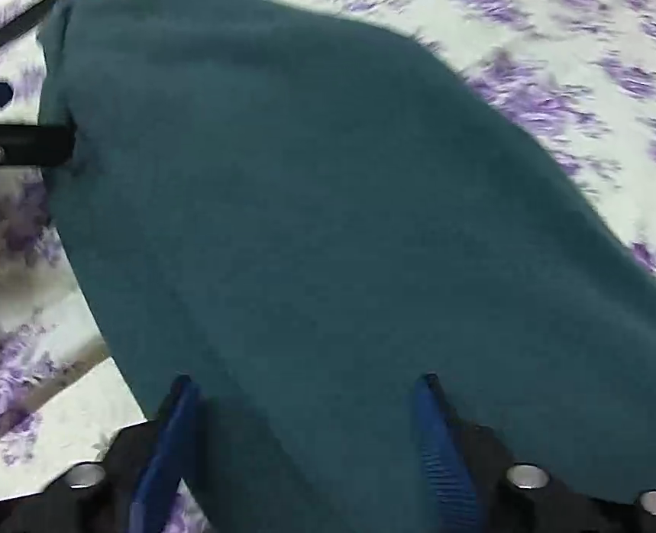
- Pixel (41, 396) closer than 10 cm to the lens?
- no
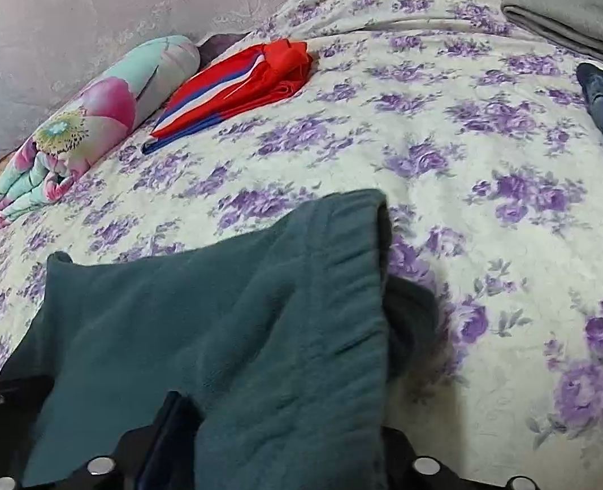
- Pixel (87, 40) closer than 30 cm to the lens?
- no
